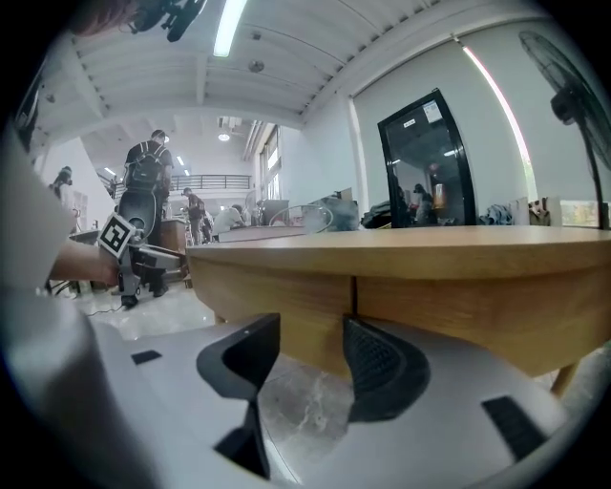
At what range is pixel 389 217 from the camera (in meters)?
1.10

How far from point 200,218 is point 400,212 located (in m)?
4.16

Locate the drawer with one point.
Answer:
[278, 286]

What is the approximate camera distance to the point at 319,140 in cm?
222.4

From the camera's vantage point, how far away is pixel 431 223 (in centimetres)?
50.0

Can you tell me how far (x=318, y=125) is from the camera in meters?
2.19

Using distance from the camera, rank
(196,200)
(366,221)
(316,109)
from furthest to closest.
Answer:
(196,200) → (316,109) → (366,221)

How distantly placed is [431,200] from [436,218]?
8.0 cm

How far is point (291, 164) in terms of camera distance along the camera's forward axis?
319.3 cm

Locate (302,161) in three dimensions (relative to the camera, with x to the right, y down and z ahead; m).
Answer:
(-0.191, -1.693, 2.788)

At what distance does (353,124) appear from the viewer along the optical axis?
1705 mm

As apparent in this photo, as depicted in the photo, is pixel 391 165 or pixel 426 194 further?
pixel 391 165

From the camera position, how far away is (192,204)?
292.8cm

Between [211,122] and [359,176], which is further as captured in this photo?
[211,122]

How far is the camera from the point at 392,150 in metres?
0.60

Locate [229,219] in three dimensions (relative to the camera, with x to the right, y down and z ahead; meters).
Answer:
(-1.516, -0.427, 2.437)

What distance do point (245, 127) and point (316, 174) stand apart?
19.806 feet

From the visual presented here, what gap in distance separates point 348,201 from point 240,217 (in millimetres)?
2056
